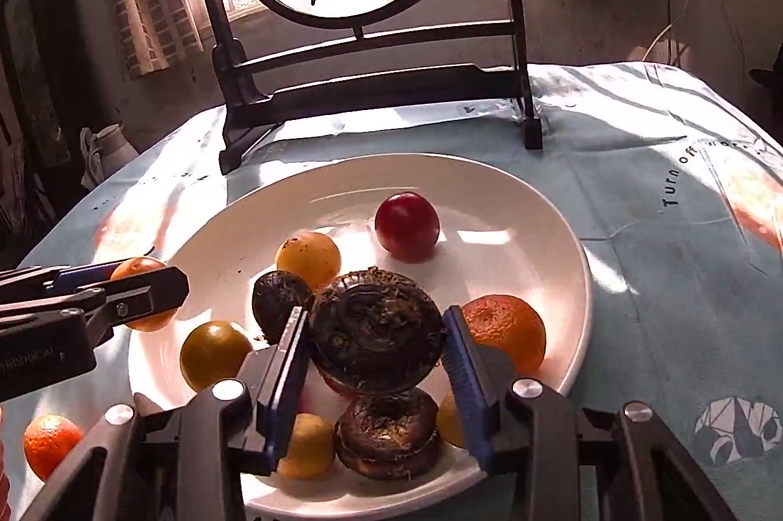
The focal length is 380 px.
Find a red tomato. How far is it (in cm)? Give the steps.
Location: (407, 222)
Opposite edges: (383, 201), (432, 250)
Apparent size = sqrt((432 - 383)^2 + (250 - 201)^2) = 69 px
True size ≈ 4.2 cm
Depth = focal length * true size / apparent size = 380 * 4.2 / 69 = 23.1 cm
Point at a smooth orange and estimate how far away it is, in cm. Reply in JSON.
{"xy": [507, 324], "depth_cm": 14.0}
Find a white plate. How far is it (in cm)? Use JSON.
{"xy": [503, 239], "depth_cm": 23.2}
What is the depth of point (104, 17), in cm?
104.2
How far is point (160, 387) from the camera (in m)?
0.165
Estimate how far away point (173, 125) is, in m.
1.259
